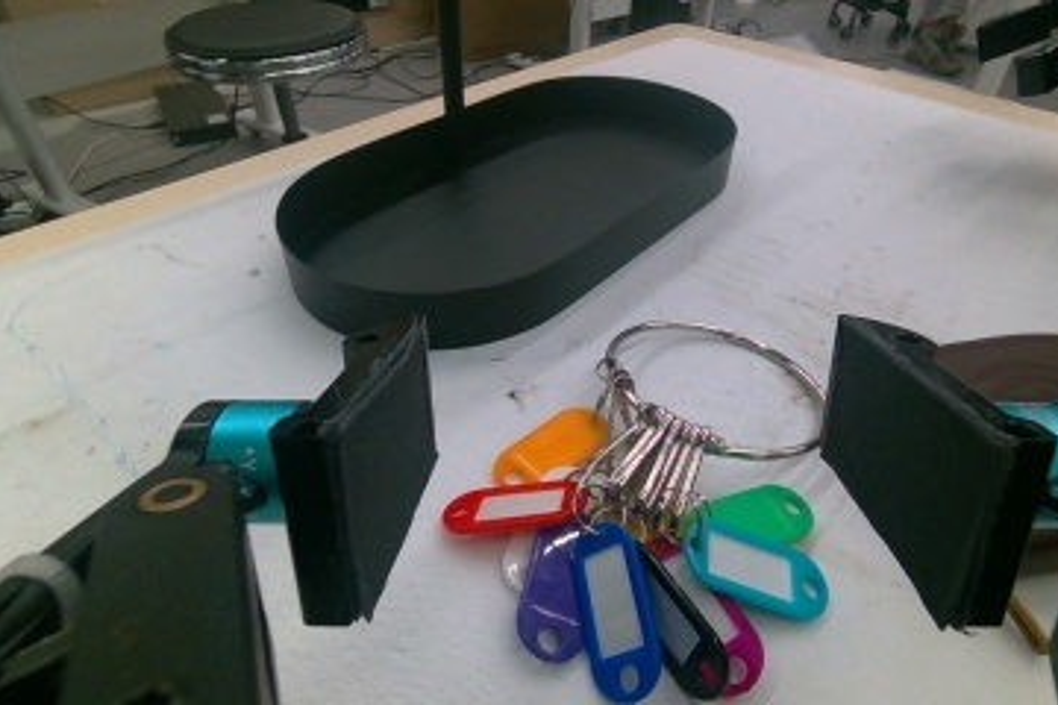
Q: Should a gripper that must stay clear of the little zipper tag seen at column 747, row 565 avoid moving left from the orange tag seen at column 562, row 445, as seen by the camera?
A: No
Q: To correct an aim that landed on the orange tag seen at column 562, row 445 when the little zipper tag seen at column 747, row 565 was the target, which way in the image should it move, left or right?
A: Right
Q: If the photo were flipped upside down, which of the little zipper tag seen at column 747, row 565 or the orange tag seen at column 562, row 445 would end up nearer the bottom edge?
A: The orange tag
